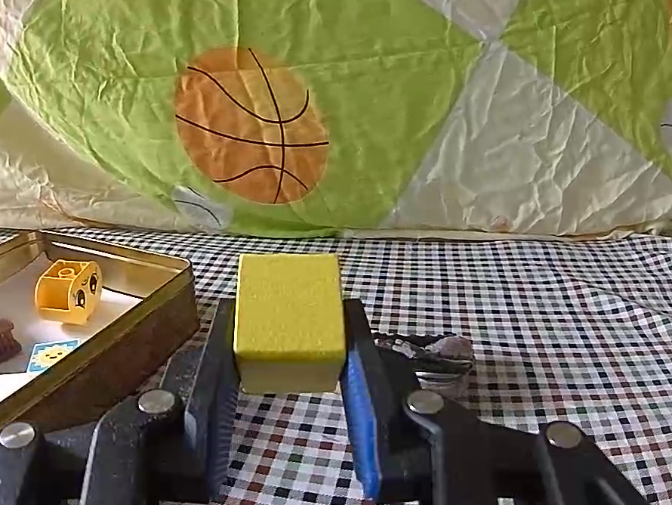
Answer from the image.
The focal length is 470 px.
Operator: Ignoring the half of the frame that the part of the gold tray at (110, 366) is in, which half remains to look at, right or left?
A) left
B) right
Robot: B
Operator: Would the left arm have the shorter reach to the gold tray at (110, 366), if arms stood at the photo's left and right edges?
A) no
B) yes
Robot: B
